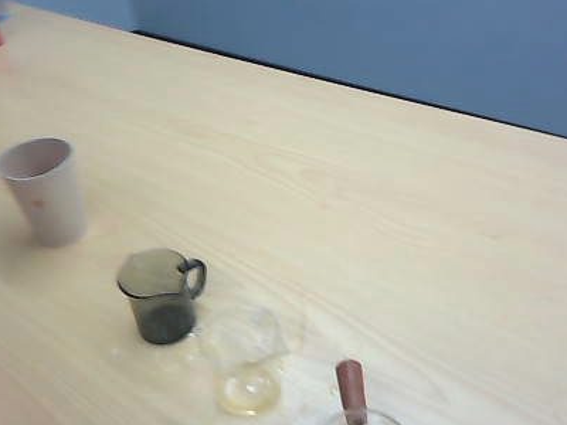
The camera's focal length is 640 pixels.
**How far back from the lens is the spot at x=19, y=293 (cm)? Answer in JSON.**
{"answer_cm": 59.8}

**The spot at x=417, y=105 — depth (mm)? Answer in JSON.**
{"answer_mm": 809}

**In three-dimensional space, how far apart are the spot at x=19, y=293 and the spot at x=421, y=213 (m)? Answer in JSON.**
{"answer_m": 0.398}

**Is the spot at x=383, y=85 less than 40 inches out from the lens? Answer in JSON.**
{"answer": false}

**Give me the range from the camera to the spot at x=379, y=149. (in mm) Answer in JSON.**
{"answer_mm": 742}

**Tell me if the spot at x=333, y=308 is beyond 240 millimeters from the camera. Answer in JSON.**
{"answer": true}

